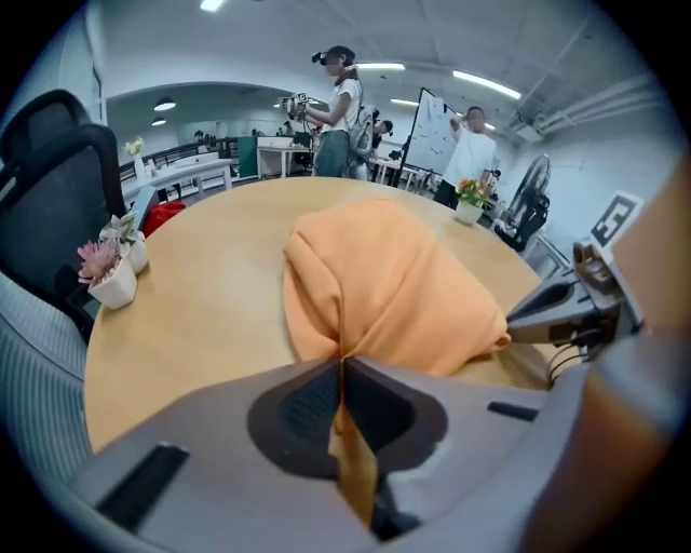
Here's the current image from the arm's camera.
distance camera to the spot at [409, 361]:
4.5 in
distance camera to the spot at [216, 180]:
98.7 in
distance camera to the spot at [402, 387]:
2.5 in
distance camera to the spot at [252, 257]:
7.8 in
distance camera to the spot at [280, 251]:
8.5 in
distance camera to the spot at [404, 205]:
18.1 in
